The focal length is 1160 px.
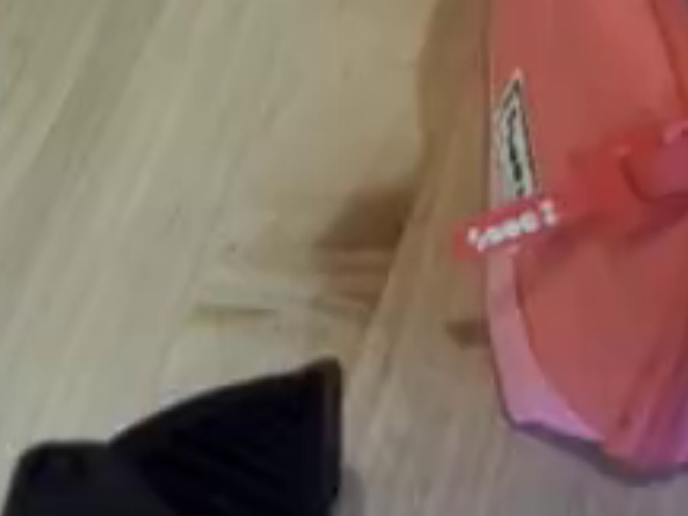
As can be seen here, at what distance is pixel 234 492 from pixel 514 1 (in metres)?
0.146

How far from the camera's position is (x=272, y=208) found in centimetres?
31.4

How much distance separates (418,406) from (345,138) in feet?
0.261

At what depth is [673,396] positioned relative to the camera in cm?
23.3

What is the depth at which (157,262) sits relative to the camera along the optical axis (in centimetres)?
31.0

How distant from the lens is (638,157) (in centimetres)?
21.0

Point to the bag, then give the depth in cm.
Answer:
(667, 202), 21.2 cm

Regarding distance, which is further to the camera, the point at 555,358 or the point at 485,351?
the point at 485,351

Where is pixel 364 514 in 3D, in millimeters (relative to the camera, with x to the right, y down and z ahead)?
(5, 62, 276)

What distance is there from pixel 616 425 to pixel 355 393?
0.232 feet

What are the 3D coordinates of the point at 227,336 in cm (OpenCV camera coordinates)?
(-3.0, 2.0, 29.9)

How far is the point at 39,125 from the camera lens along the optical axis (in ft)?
1.091

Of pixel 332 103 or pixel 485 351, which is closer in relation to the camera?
pixel 485 351

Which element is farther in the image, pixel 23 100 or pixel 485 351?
pixel 23 100

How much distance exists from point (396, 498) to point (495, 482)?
2.4 centimetres

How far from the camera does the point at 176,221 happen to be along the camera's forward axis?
315 mm

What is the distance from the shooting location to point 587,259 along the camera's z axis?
0.237 m

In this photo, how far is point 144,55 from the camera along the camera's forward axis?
1.111 ft
